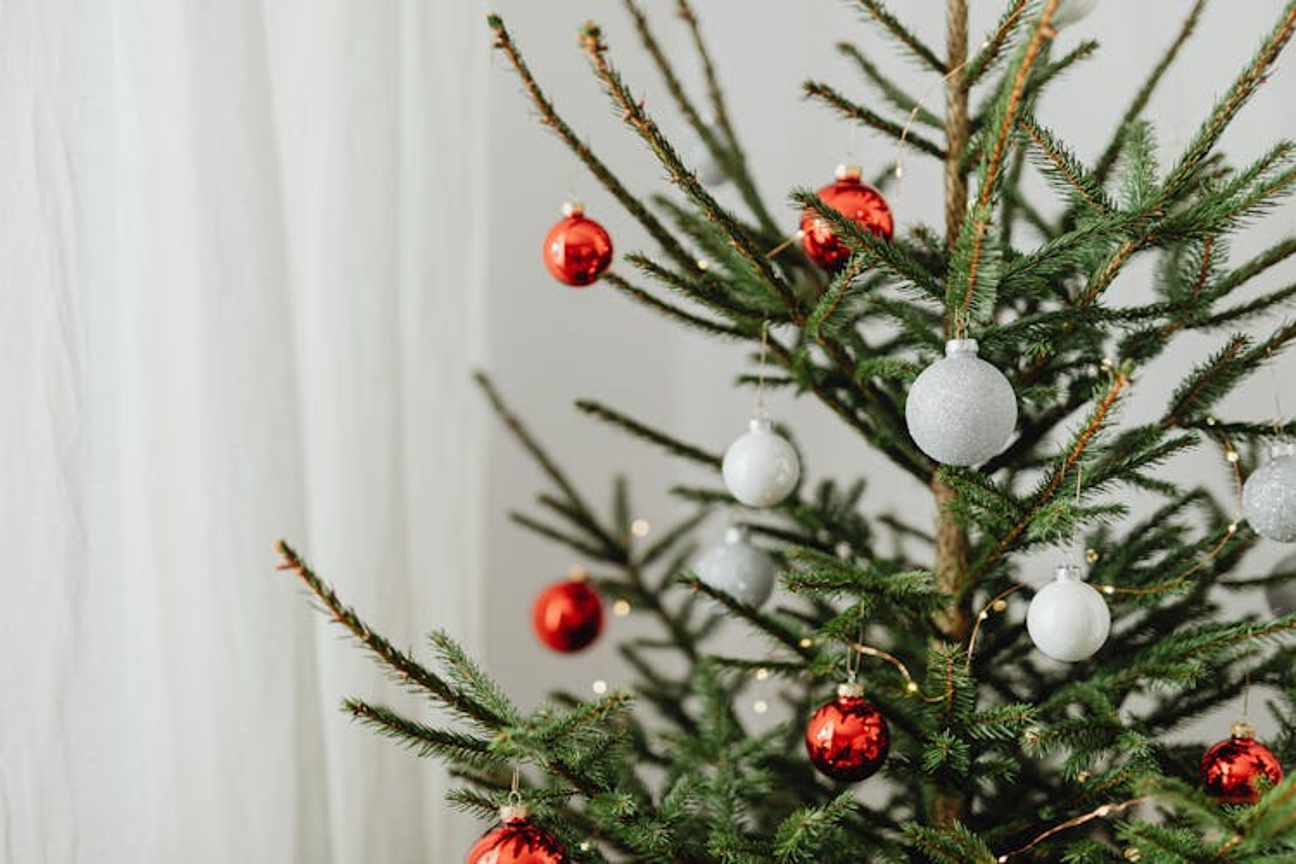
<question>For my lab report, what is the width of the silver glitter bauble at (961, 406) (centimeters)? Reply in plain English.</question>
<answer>To grasp the silver glitter bauble at (961, 406), the gripper must open about 8.1 cm.</answer>
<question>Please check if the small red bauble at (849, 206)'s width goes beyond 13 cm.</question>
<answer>no</answer>
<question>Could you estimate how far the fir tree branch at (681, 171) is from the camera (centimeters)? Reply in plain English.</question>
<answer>The z-distance from the camera to the fir tree branch at (681, 171) is 102.5 cm.</answer>
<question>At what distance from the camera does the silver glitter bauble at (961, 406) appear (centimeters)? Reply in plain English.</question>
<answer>The silver glitter bauble at (961, 406) has a depth from the camera of 99.6 cm.</answer>
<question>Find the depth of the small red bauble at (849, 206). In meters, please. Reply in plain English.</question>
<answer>The small red bauble at (849, 206) lies at roughly 1.178 m from the camera.</answer>
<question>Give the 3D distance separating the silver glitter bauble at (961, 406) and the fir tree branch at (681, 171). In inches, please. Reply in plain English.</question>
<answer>The direct distance between the silver glitter bauble at (961, 406) and the fir tree branch at (681, 171) works out to 9.4 in.</answer>
